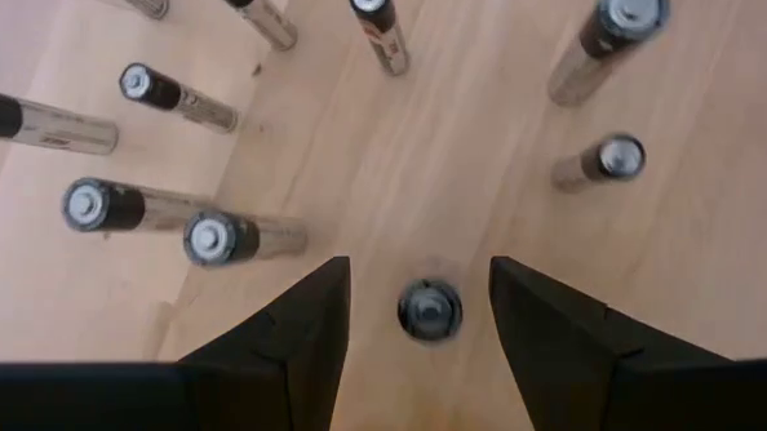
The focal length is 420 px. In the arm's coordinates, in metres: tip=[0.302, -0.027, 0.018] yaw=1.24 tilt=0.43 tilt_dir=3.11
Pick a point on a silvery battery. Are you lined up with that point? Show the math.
Silvery battery: at (16, 119)
Where the gripper would land: (432, 266)
Offset right in the image ≈ -0.119 m
Offset up in the image ≈ 0.046 m
Image right, in the arm's axes = (cos(yaw), sin(yaw)) = (cos(1.24), sin(1.24)) = (0.325, 0.946)
Image up, in the arm's axes = (-sin(yaw), cos(yaw)) = (-0.946, 0.325)
Move = offset right · image right + offset up · image up = -0.119 · (0.325, 0.946) + 0.046 · (-0.946, 0.325) = (-0.082, -0.098) m
New position = tip + move = (0.302, -0.027) + (-0.082, -0.098) = (0.220, -0.125) m
Length of the move = √((-0.082)² + (-0.098)²) = 0.128 m
Lined up (within 0.02 m)? 0.128 ≥ 0.02, so no
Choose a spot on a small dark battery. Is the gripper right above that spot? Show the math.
Small dark battery: at (271, 25)
Where the gripper would land: (432, 266)
Offset right in the image ≈ -0.050 m
Offset up in the image ≈ 0.079 m
Image right, in the arm's axes = (cos(yaw), sin(yaw)) = (cos(1.24), sin(1.24)) = (0.325, 0.946)
Image up, in the arm's axes = (-sin(yaw), cos(yaw)) = (-0.946, 0.325)
Move = offset right · image right + offset up · image up = -0.050 · (0.325, 0.946) + 0.079 · (-0.946, 0.325) = (-0.091, -0.022) m
New position = tip + move = (0.302, -0.027) + (-0.091, -0.022) = (0.211, -0.049) m
Length of the move = √((-0.091)² + (-0.022)²) = 0.094 m
Lined up (within 0.02 m)? 0.094 ≥ 0.02, so no
